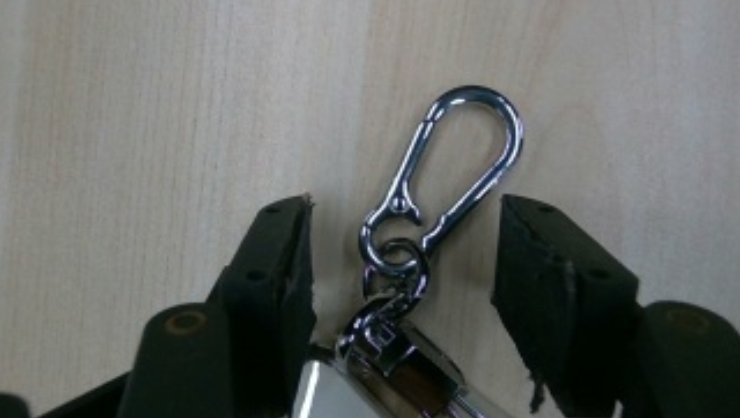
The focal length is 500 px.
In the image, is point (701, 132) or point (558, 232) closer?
point (558, 232)

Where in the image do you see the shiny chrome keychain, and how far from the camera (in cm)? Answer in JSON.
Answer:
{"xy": [401, 303], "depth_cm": 10.1}

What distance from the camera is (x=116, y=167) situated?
11.8 cm

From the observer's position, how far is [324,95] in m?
0.114

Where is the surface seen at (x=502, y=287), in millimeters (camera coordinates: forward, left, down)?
(91, -24, 14)

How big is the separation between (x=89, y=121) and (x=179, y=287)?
45 mm

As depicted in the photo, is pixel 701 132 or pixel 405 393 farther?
pixel 701 132

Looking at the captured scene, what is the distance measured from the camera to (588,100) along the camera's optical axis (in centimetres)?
11.1

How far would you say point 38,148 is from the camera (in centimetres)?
11.9

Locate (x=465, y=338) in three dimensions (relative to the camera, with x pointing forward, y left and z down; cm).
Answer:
(11.5, -2.2, 2.9)

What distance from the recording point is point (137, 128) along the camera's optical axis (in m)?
0.117

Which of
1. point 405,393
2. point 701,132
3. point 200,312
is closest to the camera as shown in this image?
point 200,312

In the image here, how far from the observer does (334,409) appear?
10.6cm

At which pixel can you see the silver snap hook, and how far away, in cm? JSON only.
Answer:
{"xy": [461, 169], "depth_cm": 11.3}

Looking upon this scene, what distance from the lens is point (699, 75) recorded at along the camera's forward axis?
4.31 inches

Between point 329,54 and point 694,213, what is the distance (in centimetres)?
8.9

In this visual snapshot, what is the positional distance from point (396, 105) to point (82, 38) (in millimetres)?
76

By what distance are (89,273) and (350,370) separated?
0.225ft

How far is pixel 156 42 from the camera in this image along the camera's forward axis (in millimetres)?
116
